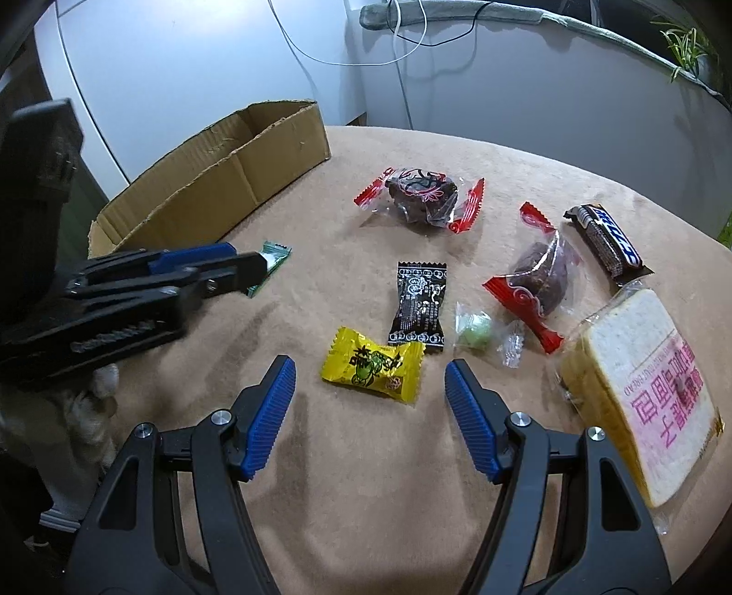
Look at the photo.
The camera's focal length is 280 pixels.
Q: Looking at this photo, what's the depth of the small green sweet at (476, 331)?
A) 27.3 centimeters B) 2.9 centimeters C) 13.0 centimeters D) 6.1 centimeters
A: C
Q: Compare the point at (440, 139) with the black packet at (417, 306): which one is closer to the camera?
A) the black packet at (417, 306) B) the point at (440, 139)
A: A
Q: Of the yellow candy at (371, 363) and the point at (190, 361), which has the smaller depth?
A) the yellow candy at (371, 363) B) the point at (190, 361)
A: A
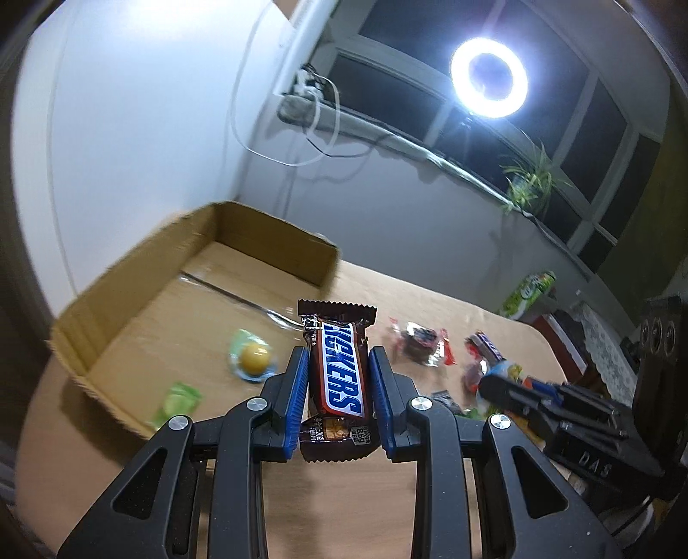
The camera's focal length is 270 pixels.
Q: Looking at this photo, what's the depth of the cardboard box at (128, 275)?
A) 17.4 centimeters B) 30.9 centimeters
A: A
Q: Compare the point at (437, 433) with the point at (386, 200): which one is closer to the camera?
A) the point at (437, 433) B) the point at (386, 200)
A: A
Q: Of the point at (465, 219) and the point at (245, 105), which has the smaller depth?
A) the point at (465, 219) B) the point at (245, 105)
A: B
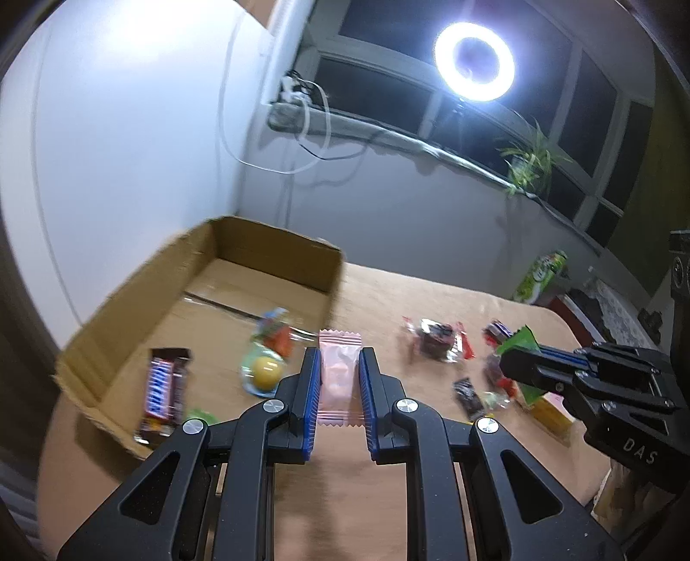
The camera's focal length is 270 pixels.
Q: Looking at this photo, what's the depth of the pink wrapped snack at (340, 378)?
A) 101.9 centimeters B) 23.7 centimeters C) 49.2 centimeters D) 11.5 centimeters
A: D
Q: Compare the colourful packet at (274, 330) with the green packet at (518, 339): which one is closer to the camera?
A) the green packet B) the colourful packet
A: A
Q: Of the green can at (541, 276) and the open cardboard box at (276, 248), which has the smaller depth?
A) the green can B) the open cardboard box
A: B
